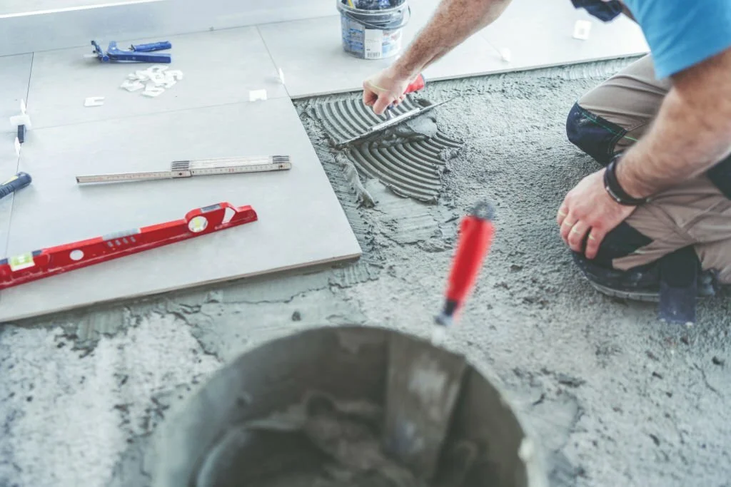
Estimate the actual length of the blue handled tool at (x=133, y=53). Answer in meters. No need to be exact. Roughly 0.2m
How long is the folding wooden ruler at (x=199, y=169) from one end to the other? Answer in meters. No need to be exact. Roughly 0.4m
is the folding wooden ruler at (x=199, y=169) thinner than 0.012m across No
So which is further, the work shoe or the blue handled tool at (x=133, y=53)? The blue handled tool
